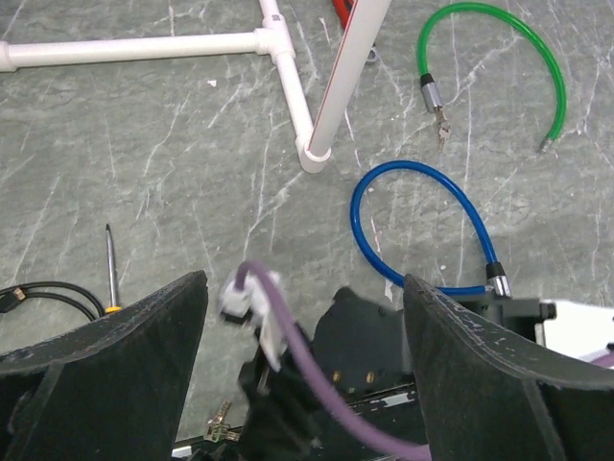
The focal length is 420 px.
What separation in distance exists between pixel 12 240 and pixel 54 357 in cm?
47.7

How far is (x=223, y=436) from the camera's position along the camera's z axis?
44.1 centimetres

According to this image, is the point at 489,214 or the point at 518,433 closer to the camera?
the point at 518,433

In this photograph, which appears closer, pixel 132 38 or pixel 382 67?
pixel 132 38

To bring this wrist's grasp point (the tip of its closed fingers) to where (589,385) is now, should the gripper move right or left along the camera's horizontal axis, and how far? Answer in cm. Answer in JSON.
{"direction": "right", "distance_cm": 3.2}

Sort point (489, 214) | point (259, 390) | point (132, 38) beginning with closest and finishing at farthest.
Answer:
point (259, 390)
point (132, 38)
point (489, 214)

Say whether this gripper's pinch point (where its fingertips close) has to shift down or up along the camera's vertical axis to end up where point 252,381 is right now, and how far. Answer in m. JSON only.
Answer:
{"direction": "down", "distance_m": 0.098}

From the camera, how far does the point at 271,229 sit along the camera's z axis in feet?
1.71

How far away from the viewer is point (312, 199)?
544mm

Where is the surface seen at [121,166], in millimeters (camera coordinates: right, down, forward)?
(-225, -78, 510)

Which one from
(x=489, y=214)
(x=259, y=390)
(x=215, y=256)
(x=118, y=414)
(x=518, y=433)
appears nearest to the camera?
(x=518, y=433)

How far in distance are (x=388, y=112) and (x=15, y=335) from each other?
53.7 centimetres

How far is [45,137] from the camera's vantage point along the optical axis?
504 mm

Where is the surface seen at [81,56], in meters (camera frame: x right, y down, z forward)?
(-0.283, -0.218, 0.526)

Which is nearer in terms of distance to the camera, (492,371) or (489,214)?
(492,371)

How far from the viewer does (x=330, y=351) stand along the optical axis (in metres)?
0.26

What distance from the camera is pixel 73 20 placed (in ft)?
1.82

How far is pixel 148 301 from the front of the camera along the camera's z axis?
0.11 metres

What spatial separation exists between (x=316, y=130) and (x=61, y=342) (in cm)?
40.3

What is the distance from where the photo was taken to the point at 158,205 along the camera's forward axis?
1.658 feet

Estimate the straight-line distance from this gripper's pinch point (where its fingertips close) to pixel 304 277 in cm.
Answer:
36.5

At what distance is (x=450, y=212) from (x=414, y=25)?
324 millimetres

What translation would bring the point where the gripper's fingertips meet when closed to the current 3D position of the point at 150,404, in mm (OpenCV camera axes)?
(-37, 24, -48)

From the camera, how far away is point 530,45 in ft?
2.33

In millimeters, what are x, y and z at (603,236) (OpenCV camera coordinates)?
(458, 9, 618)

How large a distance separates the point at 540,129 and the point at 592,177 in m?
0.11

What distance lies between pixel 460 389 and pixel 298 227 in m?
0.45
